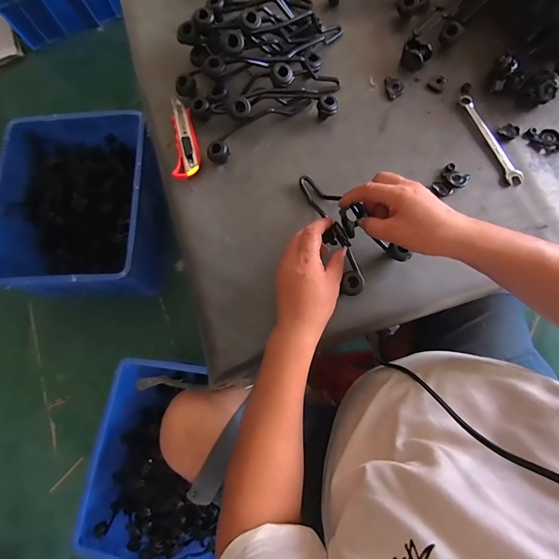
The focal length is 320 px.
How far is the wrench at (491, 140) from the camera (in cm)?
50.7
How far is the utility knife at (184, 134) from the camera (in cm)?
52.9
